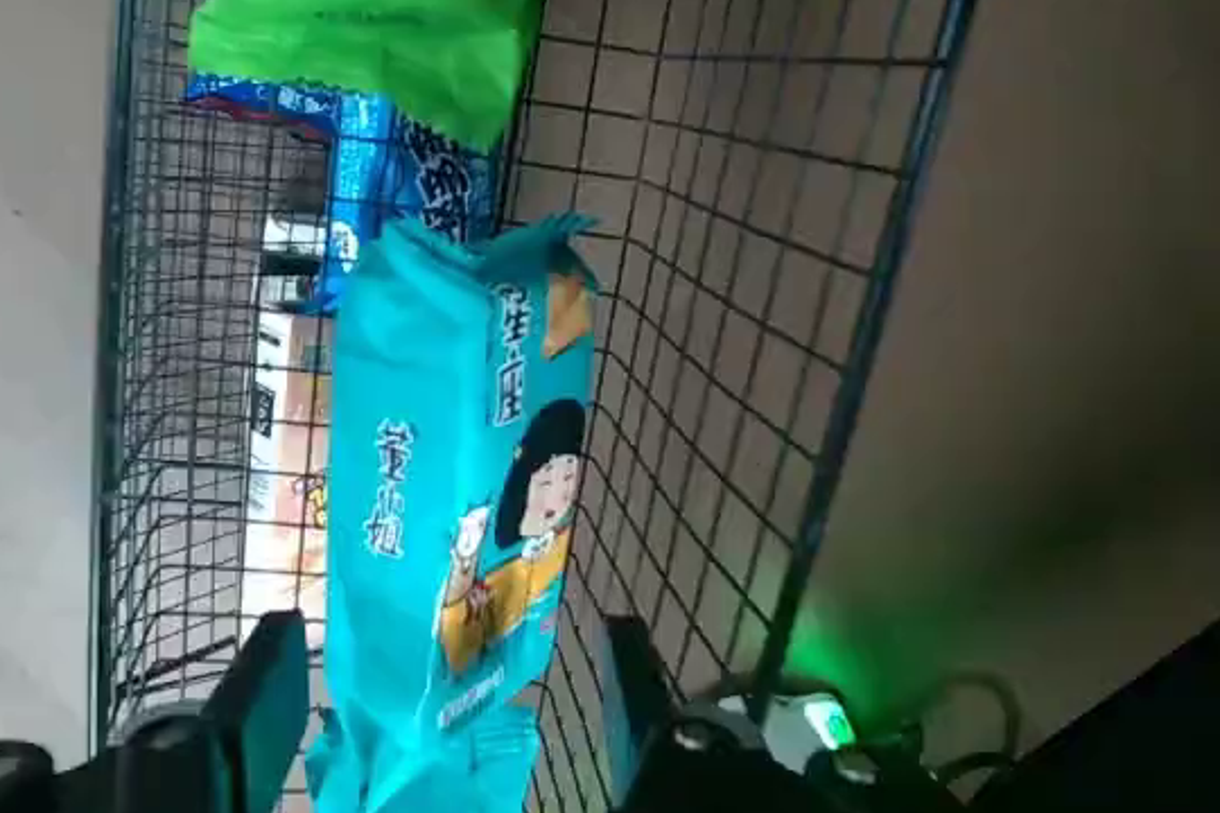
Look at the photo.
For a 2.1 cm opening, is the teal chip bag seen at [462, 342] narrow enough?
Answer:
No
